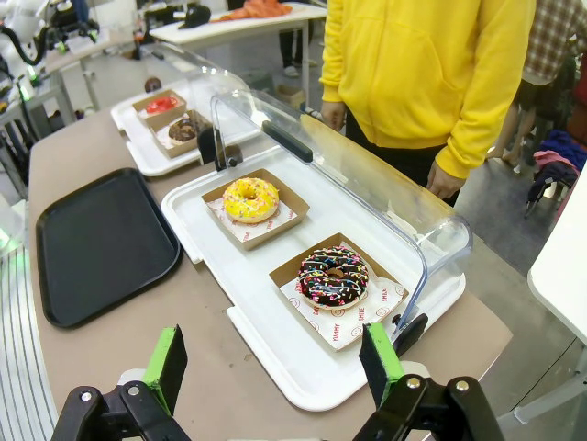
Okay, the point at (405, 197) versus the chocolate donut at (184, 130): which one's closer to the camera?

The point at (405, 197).

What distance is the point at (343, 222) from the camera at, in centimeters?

54.7 cm.

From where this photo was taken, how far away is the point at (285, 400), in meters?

0.357 m.

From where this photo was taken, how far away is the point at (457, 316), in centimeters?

42.5 cm.

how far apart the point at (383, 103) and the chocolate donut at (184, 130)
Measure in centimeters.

45.7 cm.

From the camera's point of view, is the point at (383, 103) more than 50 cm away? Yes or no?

Yes.

